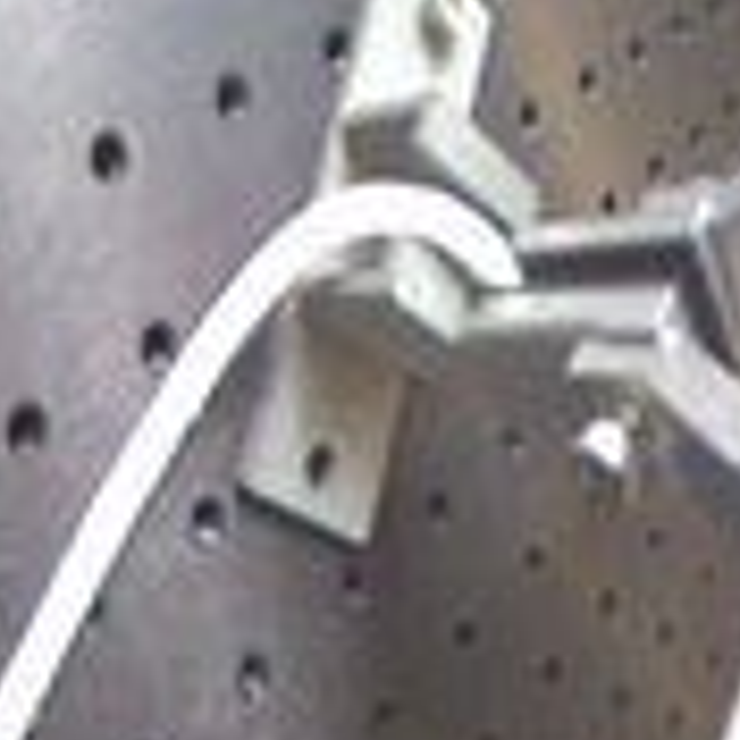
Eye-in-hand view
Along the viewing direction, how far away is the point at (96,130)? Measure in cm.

13.2cm

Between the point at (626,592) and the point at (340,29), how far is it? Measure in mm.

139mm

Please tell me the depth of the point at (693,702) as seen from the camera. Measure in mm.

262mm

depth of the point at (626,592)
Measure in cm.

23.2cm

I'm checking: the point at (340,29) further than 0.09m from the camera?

Yes

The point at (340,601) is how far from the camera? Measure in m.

0.169m

